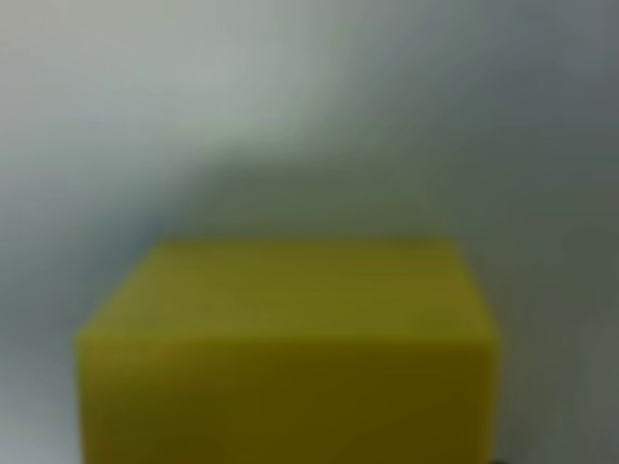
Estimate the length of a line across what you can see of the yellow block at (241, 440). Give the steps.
Actual span ≈ 4.4 cm
Edge pixels: (82, 440), (488, 440)
Span in pixels = 488 - 82 = 406 px
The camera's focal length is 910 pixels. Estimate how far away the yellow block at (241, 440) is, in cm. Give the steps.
Distance = focal length * actual span / span in pixels = 910 * 4.4 / 406 = 9.9 cm
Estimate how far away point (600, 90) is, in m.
0.115
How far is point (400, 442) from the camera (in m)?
0.097
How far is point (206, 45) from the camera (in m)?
0.119
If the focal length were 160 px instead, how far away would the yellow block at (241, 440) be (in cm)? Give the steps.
Distance = focal length * actual span / span in pixels = 160 * 4.4 / 406 = 1.7 cm
